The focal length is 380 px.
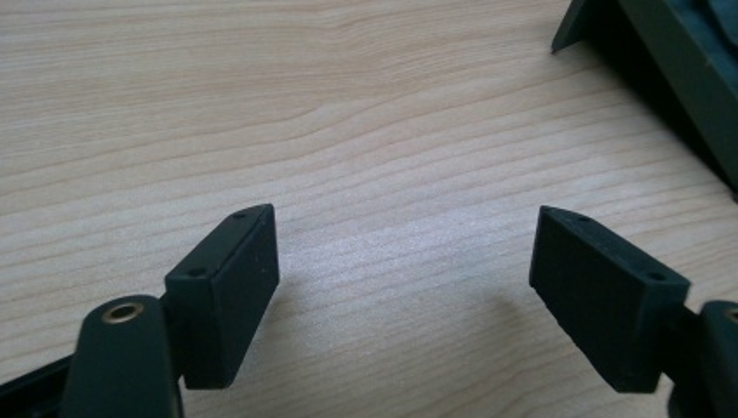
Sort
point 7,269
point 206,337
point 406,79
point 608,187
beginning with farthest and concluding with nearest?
point 406,79, point 608,187, point 7,269, point 206,337

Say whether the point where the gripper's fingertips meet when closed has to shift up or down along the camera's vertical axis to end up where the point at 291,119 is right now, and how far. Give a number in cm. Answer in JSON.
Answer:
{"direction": "up", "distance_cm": 4.1}

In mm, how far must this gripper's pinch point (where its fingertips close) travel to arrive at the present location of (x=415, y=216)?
12

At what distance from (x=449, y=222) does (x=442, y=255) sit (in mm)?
12

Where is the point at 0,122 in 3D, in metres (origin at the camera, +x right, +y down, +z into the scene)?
(-0.133, -0.031, 0.135)

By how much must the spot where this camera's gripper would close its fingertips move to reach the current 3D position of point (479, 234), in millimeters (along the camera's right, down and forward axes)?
(26, 1, 8)

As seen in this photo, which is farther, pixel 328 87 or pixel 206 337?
pixel 328 87

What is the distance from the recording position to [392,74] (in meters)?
0.156

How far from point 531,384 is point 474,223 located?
4.9 centimetres

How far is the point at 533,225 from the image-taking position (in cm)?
12.3

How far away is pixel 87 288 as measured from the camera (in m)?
0.107

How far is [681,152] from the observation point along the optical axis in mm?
140

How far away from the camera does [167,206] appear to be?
0.121 meters

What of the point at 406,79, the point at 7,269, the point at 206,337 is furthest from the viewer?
the point at 406,79

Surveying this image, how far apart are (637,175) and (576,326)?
86 millimetres

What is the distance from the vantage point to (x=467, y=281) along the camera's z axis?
113 millimetres

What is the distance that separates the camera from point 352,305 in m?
0.108

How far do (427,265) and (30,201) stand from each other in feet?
0.420

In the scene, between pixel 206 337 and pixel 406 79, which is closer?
pixel 206 337

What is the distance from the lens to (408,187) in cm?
12.9

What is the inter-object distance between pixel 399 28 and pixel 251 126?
0.275 ft

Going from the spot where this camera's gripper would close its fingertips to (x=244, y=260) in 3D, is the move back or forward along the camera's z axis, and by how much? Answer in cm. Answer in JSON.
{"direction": "back", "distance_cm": 4.1}

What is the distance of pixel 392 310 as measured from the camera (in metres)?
0.108

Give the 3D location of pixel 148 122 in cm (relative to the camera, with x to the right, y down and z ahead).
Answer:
(-8.1, -3.2, 13.8)

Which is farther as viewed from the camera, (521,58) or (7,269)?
(521,58)

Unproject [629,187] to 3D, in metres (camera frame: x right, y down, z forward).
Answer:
(0.091, -0.008, 0.132)

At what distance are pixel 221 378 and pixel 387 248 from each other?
63 mm
